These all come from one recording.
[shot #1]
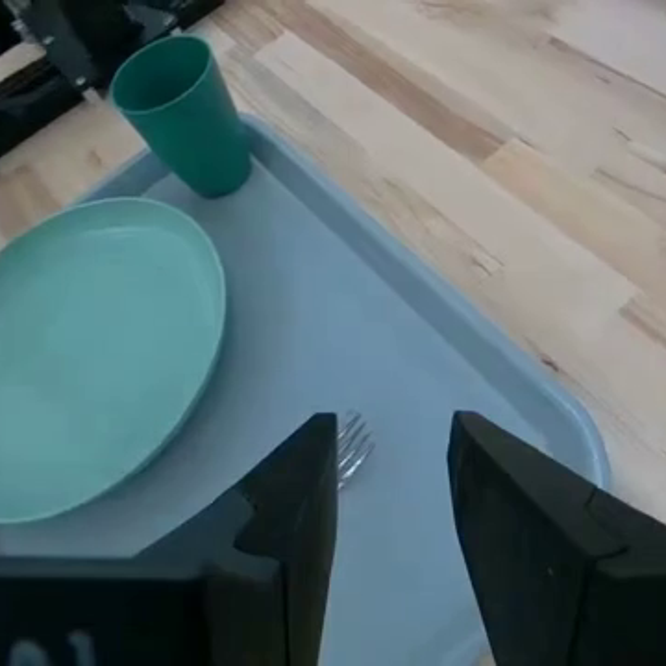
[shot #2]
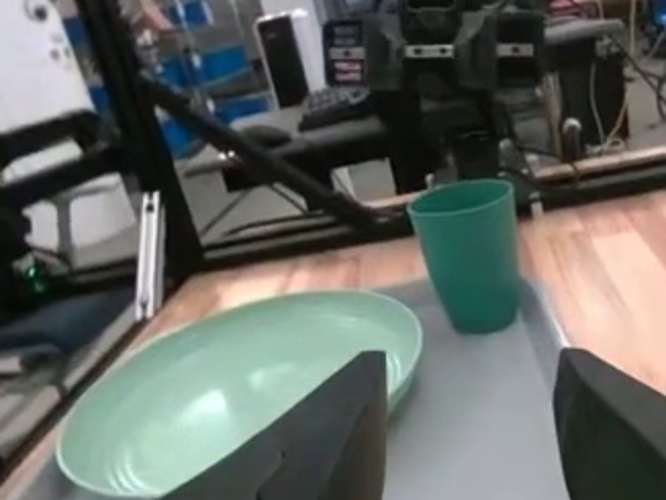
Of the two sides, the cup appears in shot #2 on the right.
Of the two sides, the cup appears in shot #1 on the left.
